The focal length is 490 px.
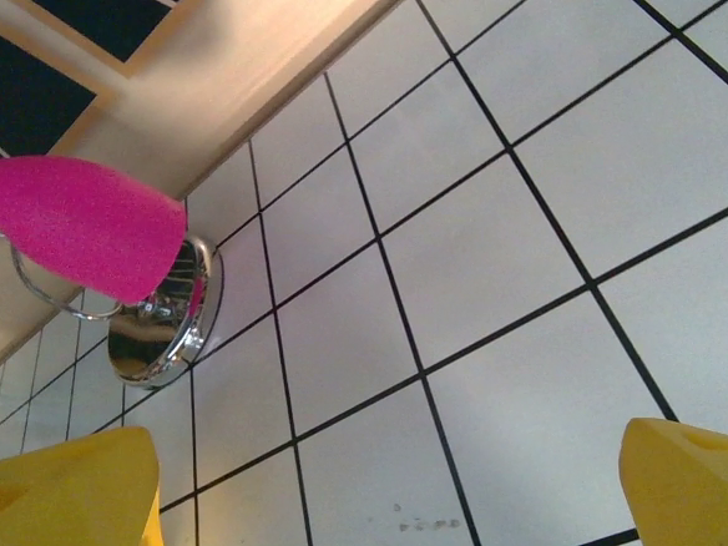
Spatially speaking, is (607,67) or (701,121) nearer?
(701,121)

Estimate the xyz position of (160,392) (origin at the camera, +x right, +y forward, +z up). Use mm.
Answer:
(-175, 425, -102)

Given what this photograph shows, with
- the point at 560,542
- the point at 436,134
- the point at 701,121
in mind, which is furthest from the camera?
the point at 436,134

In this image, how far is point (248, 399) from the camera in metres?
0.352

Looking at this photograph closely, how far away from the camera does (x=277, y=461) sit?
1.033 ft

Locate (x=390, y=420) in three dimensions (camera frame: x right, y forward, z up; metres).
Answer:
(0.015, 0.274, -0.082)

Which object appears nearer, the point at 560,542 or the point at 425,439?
the point at 560,542

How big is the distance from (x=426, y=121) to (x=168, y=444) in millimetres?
316

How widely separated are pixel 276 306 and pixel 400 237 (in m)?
0.114

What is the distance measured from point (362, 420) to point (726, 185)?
21.6 cm

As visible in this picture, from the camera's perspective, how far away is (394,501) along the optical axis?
25.6 centimetres

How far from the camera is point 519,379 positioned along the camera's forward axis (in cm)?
23.8

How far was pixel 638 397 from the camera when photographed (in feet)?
0.669

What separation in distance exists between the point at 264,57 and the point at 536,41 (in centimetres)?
26.1

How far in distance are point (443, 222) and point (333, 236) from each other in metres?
0.091

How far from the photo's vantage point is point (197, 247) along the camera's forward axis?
1.439 feet

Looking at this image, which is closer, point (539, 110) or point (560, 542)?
point (560, 542)

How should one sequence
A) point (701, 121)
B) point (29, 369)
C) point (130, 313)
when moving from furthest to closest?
point (29, 369)
point (130, 313)
point (701, 121)

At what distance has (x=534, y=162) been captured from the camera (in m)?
0.275

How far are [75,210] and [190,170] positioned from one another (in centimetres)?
25.6

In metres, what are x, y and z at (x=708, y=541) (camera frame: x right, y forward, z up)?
(0.049, 0.069, -0.038)

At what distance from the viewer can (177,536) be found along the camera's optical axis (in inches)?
13.69

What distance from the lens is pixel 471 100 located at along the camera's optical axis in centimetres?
32.0
